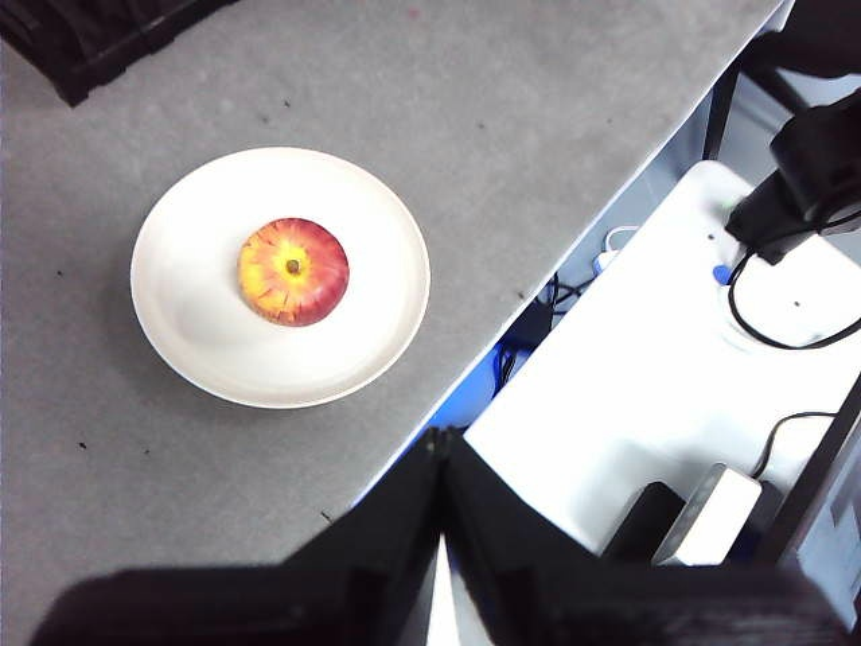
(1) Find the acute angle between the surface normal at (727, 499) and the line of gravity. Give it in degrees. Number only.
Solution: 6
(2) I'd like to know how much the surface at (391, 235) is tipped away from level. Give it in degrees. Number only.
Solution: 21
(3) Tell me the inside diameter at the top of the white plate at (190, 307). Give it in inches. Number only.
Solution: 7.3
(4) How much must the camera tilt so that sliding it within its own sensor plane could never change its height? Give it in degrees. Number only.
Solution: 23
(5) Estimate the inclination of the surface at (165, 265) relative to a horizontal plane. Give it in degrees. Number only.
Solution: 21
